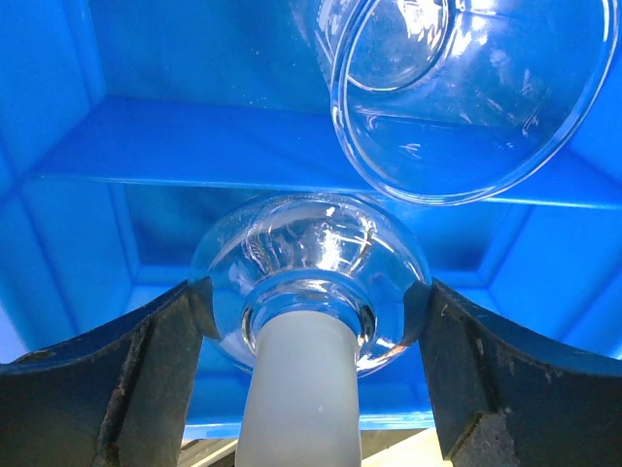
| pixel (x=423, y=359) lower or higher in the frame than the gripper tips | lower |
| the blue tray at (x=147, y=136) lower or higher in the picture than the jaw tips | higher |
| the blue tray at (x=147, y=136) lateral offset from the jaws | left by 5.0 cm |
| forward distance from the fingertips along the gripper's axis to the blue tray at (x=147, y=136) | 1.5 cm |
